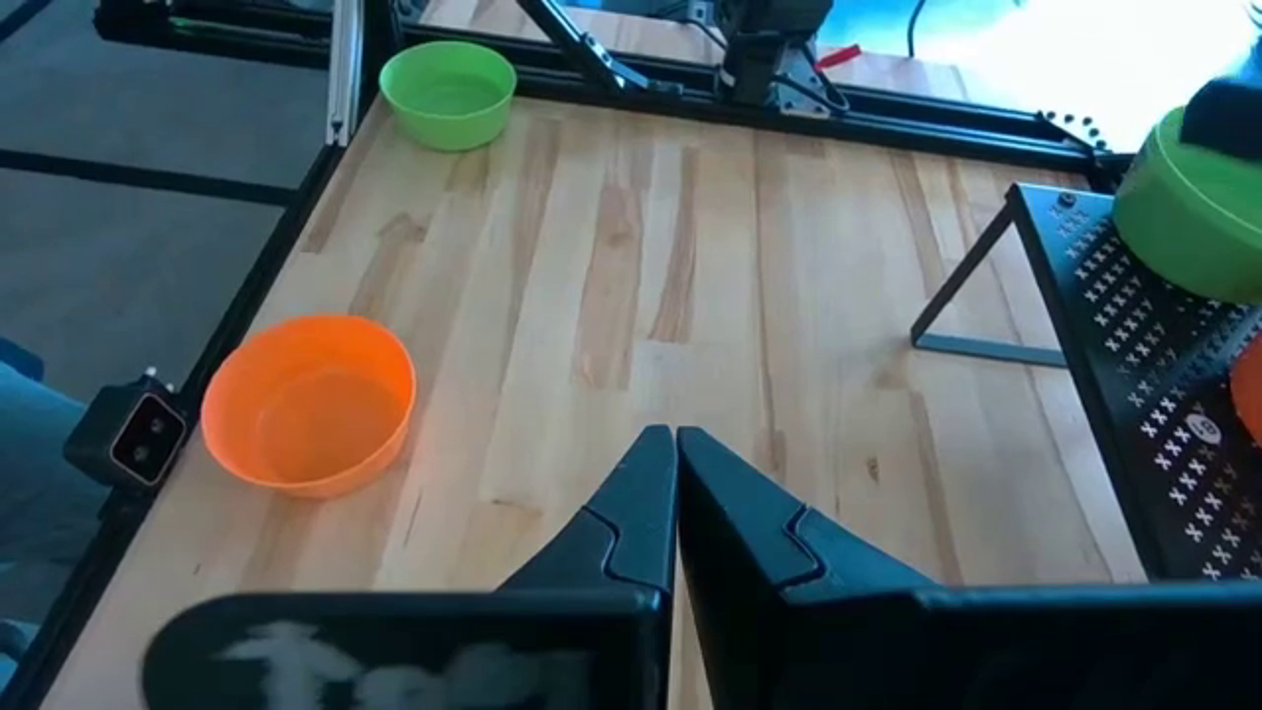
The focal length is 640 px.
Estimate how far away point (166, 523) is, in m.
0.37
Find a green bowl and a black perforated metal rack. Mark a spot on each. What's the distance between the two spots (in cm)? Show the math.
Green bowl: at (448, 79), depth ≈ 62.4 cm
Black perforated metal rack: at (1154, 342), depth ≈ 32.2 cm
Difference across the image ≈ 51.4 cm
Depth difference = 62.4 − 32.2 = 30.2 cm
Straight-line distance = √(difference across the image² + depth difference²) = √(51.4² + 30.2²) = 59.6 cm
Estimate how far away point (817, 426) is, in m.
0.45
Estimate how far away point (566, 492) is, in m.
0.41
